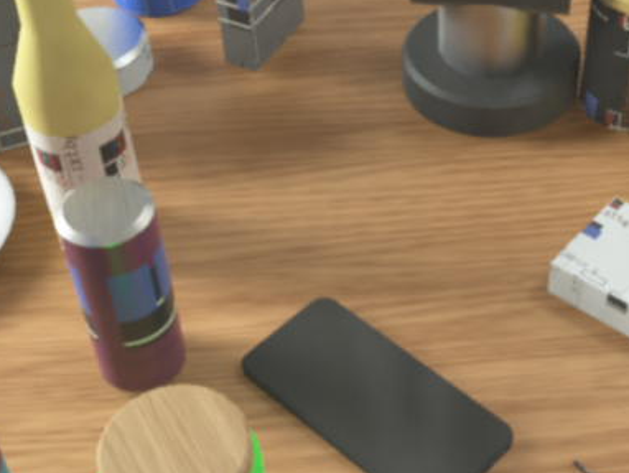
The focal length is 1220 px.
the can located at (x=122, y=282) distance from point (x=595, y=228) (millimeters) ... 301
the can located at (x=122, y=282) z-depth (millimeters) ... 660
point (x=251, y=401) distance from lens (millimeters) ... 724
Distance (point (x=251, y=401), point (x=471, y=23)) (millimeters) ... 304
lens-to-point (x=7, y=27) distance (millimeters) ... 823
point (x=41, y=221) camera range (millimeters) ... 841
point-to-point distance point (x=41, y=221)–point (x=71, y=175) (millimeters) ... 106
